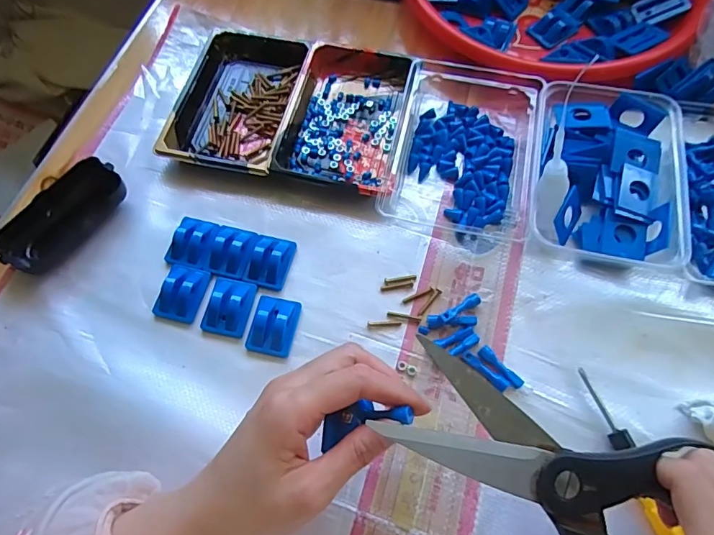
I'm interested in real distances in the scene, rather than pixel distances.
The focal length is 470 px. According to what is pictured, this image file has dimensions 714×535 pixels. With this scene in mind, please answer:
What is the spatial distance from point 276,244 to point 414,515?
222mm

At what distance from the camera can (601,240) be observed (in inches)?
14.87

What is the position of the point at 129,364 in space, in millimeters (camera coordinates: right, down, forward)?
(-173, 73, 349)

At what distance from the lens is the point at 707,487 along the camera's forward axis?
0.24 m

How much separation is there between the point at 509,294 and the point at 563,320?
0.144 feet

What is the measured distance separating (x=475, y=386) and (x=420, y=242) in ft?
0.55

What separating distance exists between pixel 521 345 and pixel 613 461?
0.11 metres

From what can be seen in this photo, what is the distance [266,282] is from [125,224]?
0.458 ft

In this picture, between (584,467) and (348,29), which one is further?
(348,29)

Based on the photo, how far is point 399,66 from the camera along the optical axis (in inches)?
18.40

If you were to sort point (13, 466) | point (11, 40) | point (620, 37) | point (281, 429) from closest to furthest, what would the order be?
point (281, 429)
point (13, 466)
point (620, 37)
point (11, 40)

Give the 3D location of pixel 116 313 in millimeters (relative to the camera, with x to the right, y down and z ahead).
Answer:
(-191, 36, 366)

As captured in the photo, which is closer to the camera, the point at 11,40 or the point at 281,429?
the point at 281,429

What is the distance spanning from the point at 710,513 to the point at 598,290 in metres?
0.18

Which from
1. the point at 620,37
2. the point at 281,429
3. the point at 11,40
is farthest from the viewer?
the point at 11,40

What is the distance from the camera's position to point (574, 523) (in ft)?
0.82

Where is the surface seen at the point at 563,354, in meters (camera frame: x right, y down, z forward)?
(0.153, 0.065, 0.351)

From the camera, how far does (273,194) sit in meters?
0.42

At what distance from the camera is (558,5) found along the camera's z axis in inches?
19.76

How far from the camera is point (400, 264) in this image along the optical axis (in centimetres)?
38.3

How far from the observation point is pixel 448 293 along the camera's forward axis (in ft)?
1.22

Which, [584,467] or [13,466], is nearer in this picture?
[584,467]

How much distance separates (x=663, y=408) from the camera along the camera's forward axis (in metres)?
0.34
